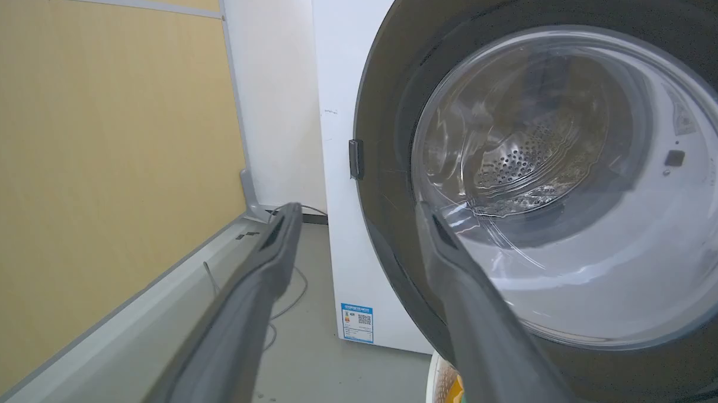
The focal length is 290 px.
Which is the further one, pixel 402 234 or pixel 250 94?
pixel 250 94

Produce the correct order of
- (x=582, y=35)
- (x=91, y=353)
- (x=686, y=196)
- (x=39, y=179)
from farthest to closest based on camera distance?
1. (x=91, y=353)
2. (x=39, y=179)
3. (x=686, y=196)
4. (x=582, y=35)

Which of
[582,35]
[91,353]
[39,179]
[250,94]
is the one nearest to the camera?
[582,35]

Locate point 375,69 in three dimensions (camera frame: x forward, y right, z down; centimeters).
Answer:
(37.9, 2.2, -17.5)

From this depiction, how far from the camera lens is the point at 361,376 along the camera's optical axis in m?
0.630

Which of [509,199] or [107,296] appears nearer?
[509,199]

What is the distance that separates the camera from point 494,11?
319 mm

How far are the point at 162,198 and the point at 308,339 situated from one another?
0.569 m

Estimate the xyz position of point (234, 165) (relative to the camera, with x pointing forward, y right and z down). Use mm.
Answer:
(1087, -465, -133)

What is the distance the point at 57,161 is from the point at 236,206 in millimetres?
576

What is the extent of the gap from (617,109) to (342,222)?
44.0 centimetres

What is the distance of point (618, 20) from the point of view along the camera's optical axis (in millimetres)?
291

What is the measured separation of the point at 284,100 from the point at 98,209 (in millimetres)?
621

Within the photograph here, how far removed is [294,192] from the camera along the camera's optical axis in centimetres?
118.8

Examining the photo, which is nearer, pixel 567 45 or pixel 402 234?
pixel 567 45

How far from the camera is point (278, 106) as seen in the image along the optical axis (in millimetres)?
1037

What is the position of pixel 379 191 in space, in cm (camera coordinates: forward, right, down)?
(45.2, 3.1, -1.6)

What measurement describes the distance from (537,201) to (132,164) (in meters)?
0.912

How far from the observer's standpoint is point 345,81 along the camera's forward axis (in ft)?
1.374

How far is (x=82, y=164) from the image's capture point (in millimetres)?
624

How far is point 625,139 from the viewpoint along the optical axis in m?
0.378

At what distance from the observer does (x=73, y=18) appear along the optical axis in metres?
0.553

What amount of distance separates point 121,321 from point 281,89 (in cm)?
82.7
